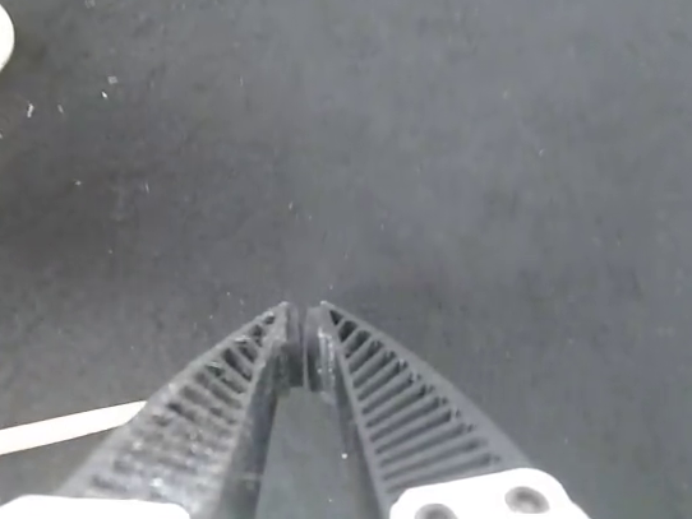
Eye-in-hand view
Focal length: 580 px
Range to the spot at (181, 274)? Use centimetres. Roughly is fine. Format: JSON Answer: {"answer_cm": 16}
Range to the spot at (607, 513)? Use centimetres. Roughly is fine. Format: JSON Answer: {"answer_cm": 15}
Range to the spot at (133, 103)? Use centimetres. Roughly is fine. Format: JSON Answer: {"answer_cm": 17}
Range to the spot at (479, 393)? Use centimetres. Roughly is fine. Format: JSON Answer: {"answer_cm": 16}
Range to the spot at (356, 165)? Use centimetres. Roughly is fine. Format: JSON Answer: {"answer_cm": 17}
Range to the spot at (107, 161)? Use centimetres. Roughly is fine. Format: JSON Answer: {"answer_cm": 17}
